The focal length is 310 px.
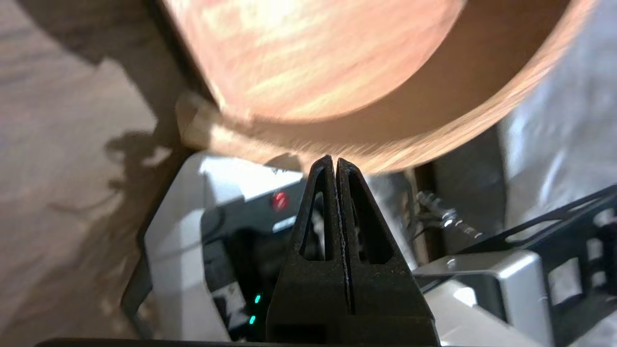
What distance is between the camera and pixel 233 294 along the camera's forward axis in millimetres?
610

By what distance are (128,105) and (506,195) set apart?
2.603 ft

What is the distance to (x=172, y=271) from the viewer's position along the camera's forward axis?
523mm

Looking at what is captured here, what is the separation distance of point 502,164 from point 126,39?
779 millimetres

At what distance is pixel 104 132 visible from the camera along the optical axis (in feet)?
2.035

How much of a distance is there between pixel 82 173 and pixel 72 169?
18mm

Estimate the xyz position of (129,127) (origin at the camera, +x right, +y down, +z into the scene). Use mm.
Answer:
(-365, -98, 634)

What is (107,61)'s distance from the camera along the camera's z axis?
58.4 centimetres

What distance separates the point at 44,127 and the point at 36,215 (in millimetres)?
184

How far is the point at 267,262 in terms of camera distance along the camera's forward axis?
626 millimetres

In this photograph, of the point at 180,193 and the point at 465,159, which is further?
the point at 465,159

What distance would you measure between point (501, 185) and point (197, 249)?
24.26 inches

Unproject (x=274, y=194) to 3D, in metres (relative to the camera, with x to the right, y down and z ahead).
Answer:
(-0.060, 0.032, 0.552)

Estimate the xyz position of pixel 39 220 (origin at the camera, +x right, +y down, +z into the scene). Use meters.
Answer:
(-0.549, 0.090, 0.630)

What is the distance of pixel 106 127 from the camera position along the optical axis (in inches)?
24.38

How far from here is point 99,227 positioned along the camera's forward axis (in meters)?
0.678

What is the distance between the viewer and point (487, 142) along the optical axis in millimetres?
653

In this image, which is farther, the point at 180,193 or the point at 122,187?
the point at 122,187

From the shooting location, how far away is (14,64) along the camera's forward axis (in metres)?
0.534

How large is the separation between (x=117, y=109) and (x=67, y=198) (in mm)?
215

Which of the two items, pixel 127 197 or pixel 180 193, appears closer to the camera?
pixel 180 193
